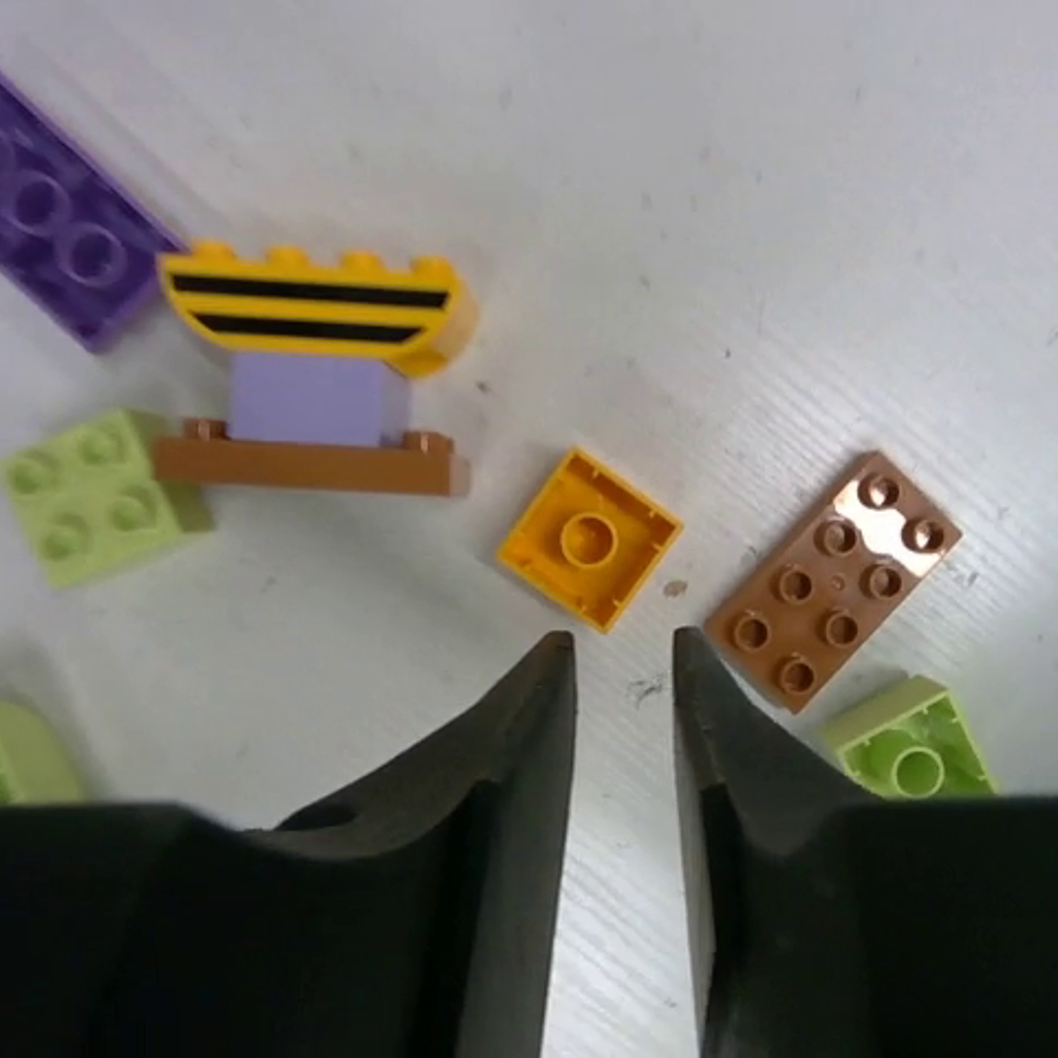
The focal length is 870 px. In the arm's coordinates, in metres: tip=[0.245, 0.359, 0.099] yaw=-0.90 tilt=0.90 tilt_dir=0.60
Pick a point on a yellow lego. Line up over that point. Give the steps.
Yellow lego: pixel (589, 541)
Where the gripper would land: (612, 623)
Gap right in the image ≈ -0.005 m
Gap up in the image ≈ 0.019 m
Image right, in the arm's axes = (cos(yaw), sin(yaw)) = (cos(-0.90), sin(-0.90)) = (0.622, -0.783)
Image up, in the arm's axes = (-sin(yaw), cos(yaw)) = (0.783, 0.622)
Move = gap right · image right + gap up · image up = -0.005 · (0.622, -0.783) + 0.019 · (0.783, 0.622) = (0.012, 0.016) m
Goal = tip + move = (0.245, 0.359) + (0.012, 0.016) = (0.257, 0.375) m
Distance to move = √(0.012² + 0.016²) = 0.02000 m
Lined up to begin with (within 0.02 m)? 0.02000 ≥ 0.02, so no
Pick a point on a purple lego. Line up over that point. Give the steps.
Purple lego: pixel (29, 199)
Where the gripper would land: (612, 623)
Gap right in the image ≈ -0.128 m
Gap up in the image ≈ 0.096 m
Image right, in the arm's axes = (cos(yaw), sin(yaw)) = (cos(-0.90), sin(-0.90)) = (0.622, -0.783)
Image up, in the arm's axes = (-sin(yaw), cos(yaw)) = (0.783, 0.622)
Move = gap right · image right + gap up · image up = -0.128 · (0.622, -0.783) + 0.096 · (0.783, 0.622) = (-0.004, 0.160) m
Goal = tip + move = (0.245, 0.359) + (-0.004, 0.160) = (0.241, 0.519) m
Distance to move = √((-0.004)² + 0.160²) = 0.160 m
Lined up to begin with (within 0.02 m)? 0.160 ≥ 0.02, so no
